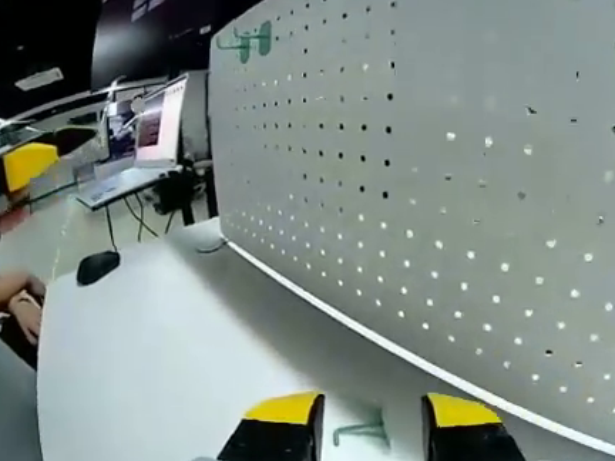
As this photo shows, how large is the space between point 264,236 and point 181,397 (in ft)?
0.780

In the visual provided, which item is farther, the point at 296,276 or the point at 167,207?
the point at 167,207

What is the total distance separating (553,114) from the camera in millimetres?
115

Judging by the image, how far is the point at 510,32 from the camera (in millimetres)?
117

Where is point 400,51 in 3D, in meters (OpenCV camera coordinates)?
(0.060, -0.130, 0.181)

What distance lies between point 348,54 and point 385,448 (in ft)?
1.019

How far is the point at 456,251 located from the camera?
190 mm

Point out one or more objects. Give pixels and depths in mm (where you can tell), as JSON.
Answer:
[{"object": "white table", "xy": [164, 374], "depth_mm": 254}, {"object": "pegboard", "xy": [520, 175], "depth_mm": 141}, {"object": "small green hook", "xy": [365, 428], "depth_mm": 192}, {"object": "dark mouse", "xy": [98, 266]}]

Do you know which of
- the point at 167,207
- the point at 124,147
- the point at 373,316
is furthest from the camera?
the point at 124,147

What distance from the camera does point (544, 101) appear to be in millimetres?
117

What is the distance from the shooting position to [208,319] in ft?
1.112

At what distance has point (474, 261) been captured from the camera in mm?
179

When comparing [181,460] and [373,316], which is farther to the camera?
[373,316]

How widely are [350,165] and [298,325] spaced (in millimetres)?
181

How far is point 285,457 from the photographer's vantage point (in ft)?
0.202

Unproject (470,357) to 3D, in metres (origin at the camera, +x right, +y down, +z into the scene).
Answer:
(0.127, 0.102, 0.198)

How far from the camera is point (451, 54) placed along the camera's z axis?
0.153 metres

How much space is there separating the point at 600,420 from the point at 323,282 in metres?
0.304
